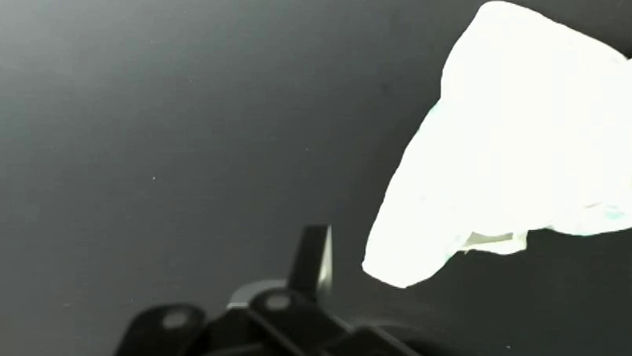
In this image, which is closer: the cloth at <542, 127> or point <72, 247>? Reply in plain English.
From the camera's viewpoint, the closer of the cloth at <542, 127> and point <72, 247> is the cloth at <542, 127>.
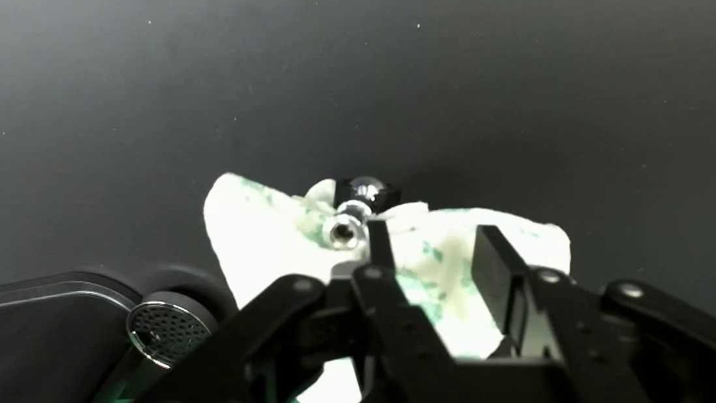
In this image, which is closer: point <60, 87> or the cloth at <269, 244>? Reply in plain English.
From the camera's viewpoint, the closer of point <60, 87> and the cloth at <269, 244> is the cloth at <269, 244>.
